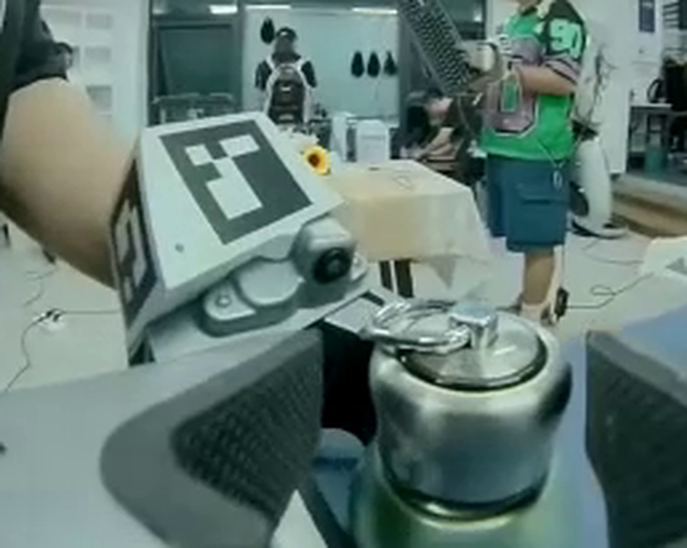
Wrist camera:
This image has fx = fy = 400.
Input: Find the depth of the spot at (251, 3).
Output: 11.2 ft
Input: What's the camera's distance to the spot at (613, 1)?
Output: 10.0 ft
Input: How far away from the viewer does the spot at (217, 43) sit?
Output: 11.7 ft
Input: Out of the spot at (123, 19) and the spot at (368, 203), which one is the farther away?
Output: the spot at (123, 19)
Input: In this picture, how far from the camera is the spot at (667, 134)?
Output: 11.8 ft
